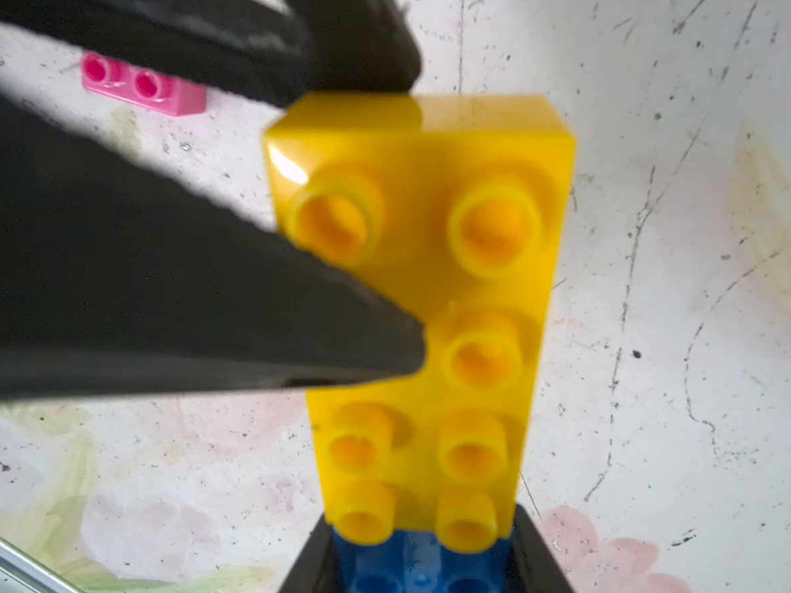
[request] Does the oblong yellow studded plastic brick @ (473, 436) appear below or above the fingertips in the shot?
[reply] above
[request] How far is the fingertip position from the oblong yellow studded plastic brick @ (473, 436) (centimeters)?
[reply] roughly 4.5 cm
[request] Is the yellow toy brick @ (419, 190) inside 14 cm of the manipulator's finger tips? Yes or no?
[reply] yes
